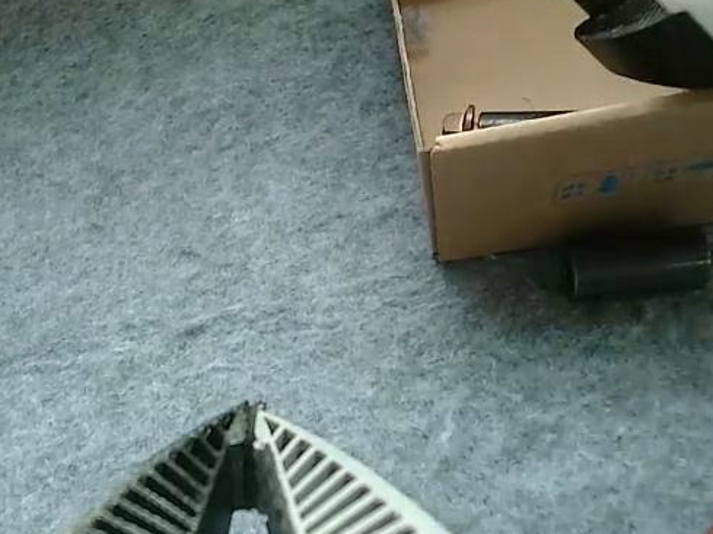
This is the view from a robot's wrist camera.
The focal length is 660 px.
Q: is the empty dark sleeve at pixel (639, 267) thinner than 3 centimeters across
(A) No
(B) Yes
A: (B) Yes
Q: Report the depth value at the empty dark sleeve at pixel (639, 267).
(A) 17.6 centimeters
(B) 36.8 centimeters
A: (A) 17.6 centimeters
